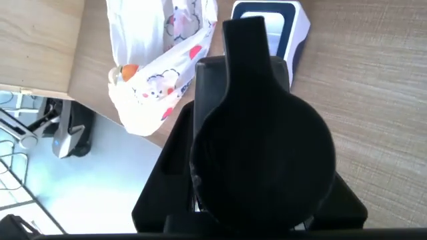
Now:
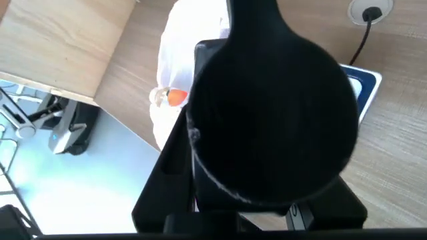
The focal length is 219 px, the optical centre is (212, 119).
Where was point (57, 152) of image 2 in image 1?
[62, 156]
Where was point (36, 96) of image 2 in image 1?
[34, 107]
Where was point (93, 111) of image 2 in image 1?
[86, 111]
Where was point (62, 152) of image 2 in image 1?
[67, 155]
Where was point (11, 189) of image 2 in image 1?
[31, 199]
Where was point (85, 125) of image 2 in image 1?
[83, 127]
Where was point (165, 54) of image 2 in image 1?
[116, 33]
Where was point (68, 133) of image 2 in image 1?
[68, 137]
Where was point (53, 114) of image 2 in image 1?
[51, 121]
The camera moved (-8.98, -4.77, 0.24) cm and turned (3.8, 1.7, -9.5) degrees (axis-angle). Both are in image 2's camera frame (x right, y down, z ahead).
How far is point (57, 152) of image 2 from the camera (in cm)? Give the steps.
Match in image 1: (62, 156)
Lens distortion: small
Corrected for the turn = (62, 156) rotated by (-3.8, -1.7, 9.5) degrees = (45, 145)
Disparity in x = 45 - 57 = -12 px
Pixels from centre = 45 - 212 = -167 px
Depth = (focal length * move right - pixels from centre * move ahead) / disparity = (219 * (-8.98) - (-167) * 0.24) / (-12) = (-1966.62 - (-40.08)) / (-12) = -1926.54 / (-12) = 160.5 cm
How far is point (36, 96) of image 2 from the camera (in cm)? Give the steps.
Match in image 1: (34, 107)
Lens distortion: small
Corrected for the turn = (34, 107) rotated by (-3.8, -1.7, 9.5) degrees = (27, 91)
Disparity in x = 27 - 36 = -9 px, too small to triangulate
Estimated depth: about 217.7 cm
